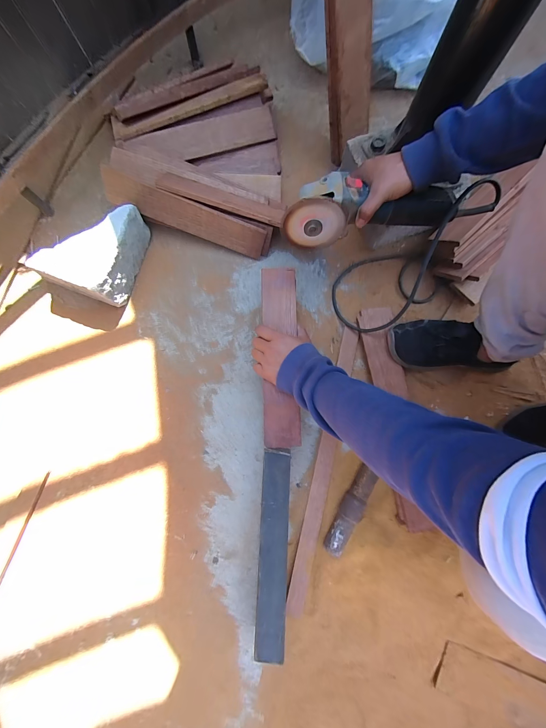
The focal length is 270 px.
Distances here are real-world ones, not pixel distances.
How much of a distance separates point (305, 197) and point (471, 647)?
2.633ft

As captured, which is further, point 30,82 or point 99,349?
point 30,82

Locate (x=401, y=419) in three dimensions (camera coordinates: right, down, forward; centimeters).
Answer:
(12.3, 5.3, 25.5)

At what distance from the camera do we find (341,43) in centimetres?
47.4

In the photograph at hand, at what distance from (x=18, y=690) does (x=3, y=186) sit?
0.924 m

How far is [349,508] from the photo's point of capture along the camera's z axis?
477 millimetres

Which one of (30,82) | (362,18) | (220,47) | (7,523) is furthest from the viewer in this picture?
(220,47)

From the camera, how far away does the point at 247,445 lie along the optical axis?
53.7 cm

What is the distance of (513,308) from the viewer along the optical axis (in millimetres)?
372

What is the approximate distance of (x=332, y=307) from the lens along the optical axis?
1.917 ft

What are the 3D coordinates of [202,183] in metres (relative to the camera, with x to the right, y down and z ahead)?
(-0.151, -0.383, 0.566)

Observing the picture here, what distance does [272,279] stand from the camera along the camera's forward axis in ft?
1.696

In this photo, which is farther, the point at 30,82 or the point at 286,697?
the point at 30,82

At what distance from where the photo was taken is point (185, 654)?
471 millimetres

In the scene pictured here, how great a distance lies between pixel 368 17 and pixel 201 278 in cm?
53.5

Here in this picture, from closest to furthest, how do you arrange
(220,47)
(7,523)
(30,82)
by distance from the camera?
(7,523) < (30,82) < (220,47)

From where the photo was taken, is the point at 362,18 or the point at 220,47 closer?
the point at 362,18

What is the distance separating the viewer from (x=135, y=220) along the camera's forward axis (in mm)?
550

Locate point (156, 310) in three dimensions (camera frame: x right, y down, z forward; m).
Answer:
(-0.259, -0.119, 0.593)

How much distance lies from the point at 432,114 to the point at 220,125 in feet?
1.424

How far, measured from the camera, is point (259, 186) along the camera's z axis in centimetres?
60.1

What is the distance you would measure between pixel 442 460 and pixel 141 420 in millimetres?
528

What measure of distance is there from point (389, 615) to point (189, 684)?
368 millimetres
